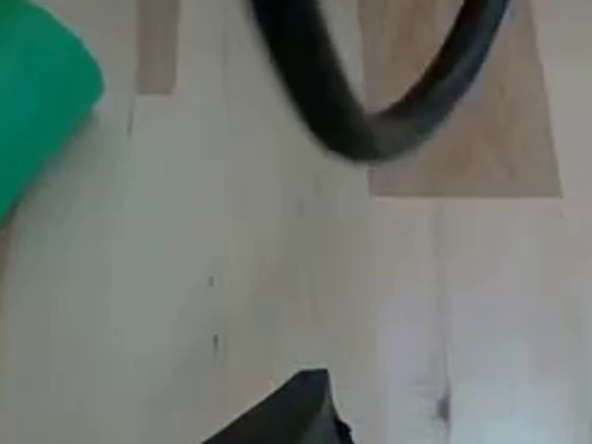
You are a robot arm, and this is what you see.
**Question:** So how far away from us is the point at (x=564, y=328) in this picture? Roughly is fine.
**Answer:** 17 centimeters.

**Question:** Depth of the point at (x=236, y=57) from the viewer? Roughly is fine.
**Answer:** 19 centimeters.

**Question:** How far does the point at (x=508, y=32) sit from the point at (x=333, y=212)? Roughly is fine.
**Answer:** 7 centimeters.

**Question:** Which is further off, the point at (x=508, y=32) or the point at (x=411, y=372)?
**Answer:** The point at (x=508, y=32).

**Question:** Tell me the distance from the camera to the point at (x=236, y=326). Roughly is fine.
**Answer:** 17 centimeters.

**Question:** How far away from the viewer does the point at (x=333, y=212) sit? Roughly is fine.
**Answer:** 18 centimeters.

